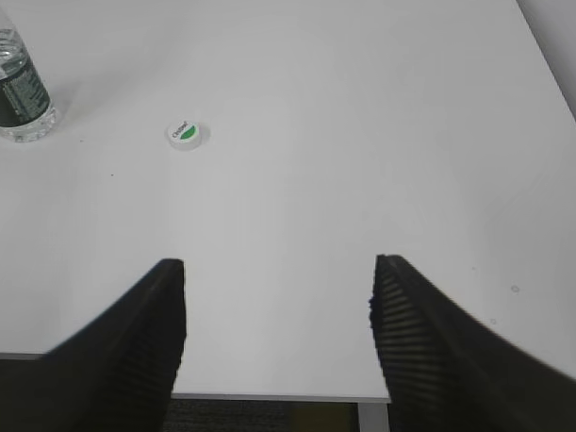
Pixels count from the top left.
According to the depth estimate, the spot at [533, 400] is 6.4 cm from the camera.
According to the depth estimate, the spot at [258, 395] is 33.1 cm from the camera.
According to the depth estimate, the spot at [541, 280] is 39.1 cm from the camera.
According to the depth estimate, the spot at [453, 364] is 7.4 cm from the camera.
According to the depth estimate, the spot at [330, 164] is 44.9 cm from the camera.
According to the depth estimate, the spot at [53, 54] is 51.0 cm from the camera.
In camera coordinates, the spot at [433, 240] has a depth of 40.8 cm.
